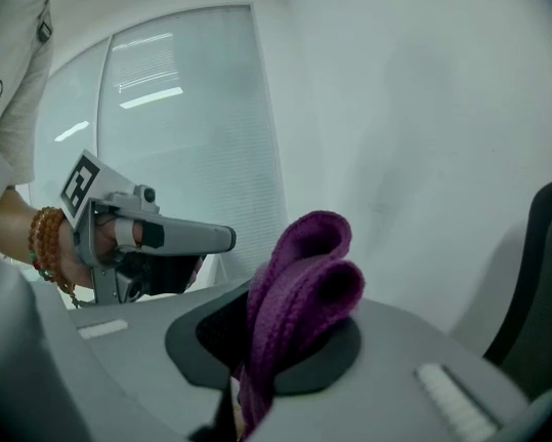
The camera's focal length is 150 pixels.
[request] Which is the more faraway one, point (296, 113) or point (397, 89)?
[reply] Point (296, 113).
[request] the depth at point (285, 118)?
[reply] 0.823m.
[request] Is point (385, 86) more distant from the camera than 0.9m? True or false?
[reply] False.
